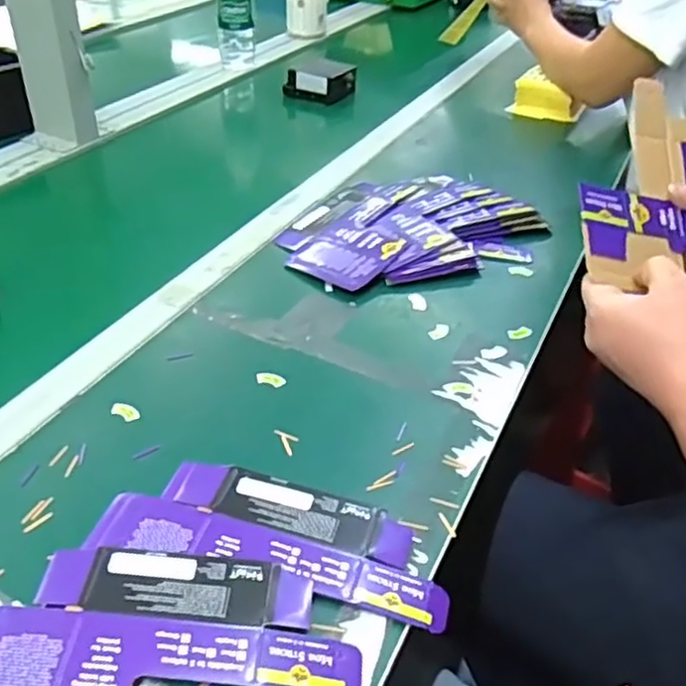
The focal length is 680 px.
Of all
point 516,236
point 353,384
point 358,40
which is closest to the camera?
point 353,384

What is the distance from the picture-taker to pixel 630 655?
20.23 inches

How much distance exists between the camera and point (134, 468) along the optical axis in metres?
0.463

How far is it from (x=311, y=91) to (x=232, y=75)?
0.579ft

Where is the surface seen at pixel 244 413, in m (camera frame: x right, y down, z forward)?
(-0.075, 0.054, 0.514)

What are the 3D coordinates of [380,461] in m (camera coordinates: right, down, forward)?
(0.027, 0.085, 0.487)

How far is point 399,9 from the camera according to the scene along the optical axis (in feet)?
5.177

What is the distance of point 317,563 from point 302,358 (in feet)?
0.675

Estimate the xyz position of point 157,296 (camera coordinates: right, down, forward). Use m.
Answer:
(-0.172, -0.043, 0.628)

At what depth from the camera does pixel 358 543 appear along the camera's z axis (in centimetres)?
42.3

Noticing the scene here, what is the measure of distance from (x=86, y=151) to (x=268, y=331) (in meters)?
0.481

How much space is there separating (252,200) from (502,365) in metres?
0.792

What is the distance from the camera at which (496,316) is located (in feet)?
2.090

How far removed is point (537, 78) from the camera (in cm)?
103.6

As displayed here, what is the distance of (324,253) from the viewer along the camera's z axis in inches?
26.97

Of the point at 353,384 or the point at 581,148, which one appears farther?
the point at 581,148

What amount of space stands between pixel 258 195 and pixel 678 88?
0.689 metres

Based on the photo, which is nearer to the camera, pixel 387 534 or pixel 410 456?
pixel 387 534

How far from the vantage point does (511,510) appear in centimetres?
56.4

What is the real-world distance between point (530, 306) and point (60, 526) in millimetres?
451

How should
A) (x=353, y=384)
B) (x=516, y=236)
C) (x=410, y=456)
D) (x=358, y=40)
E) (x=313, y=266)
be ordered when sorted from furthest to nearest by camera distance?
(x=358, y=40)
(x=516, y=236)
(x=313, y=266)
(x=353, y=384)
(x=410, y=456)

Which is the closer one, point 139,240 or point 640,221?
point 640,221

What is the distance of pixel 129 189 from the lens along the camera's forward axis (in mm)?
984
